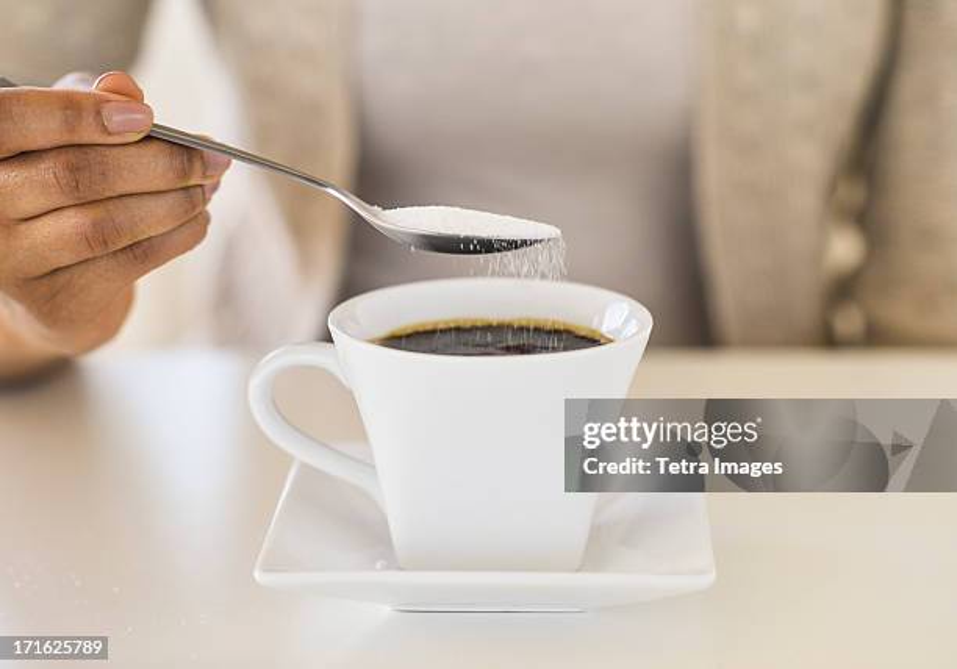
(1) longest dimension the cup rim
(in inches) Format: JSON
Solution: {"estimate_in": 3.6}
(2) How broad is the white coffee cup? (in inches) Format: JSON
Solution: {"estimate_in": 3.2}
